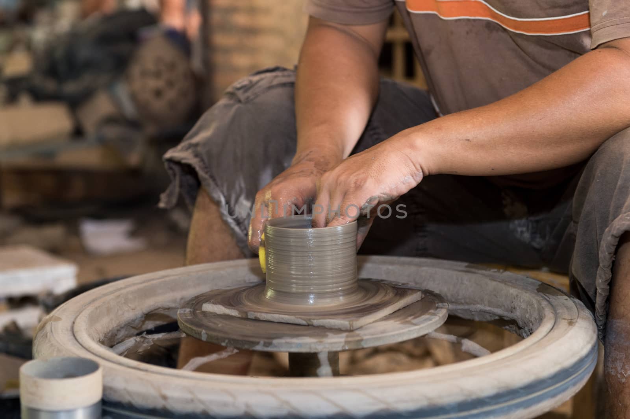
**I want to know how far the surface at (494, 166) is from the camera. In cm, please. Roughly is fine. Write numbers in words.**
One hundred nineteen centimetres

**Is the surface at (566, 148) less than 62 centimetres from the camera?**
No

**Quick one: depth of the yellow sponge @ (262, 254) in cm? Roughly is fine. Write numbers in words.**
One hundred twenty-two centimetres

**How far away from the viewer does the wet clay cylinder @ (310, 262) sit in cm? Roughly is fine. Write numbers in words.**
One hundred sixteen centimetres

